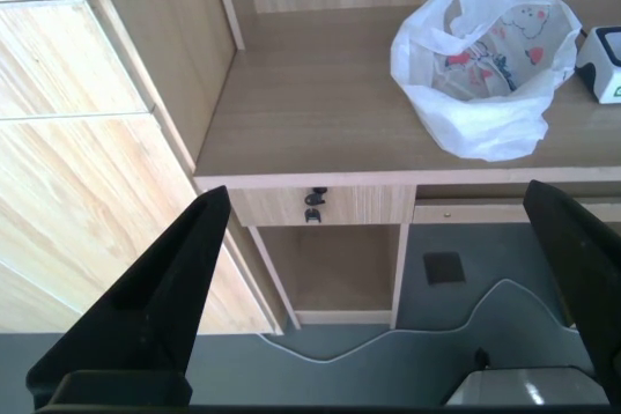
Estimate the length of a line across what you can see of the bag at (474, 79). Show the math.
Actual span ≈ 23.9 cm
Endpoints: (394, 79), (567, 79)
Span in the image = 567 − 394 = 173 px
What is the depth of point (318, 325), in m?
1.09
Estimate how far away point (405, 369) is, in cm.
101.4
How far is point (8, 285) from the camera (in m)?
0.79
